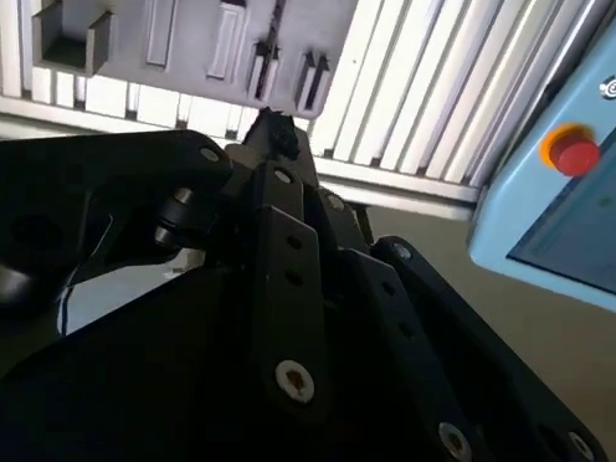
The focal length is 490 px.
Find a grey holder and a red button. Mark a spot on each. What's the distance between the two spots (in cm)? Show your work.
Grey holder: at (56, 51), depth: about 32.1 cm
Red button: at (575, 154), depth: about 33.6 cm
Gap in the image plane: about 35.7 cm
Depth gap = 33.6 - 32.1 = 1.5 cm
Distance = sqrt(gap in the image plane^2 + depth gap^2) = sqrt(35.7^2 + 1.5^2) = 35.7 cm
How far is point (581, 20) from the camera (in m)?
0.337
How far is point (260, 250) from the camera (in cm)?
8.7
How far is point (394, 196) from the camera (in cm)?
41.5
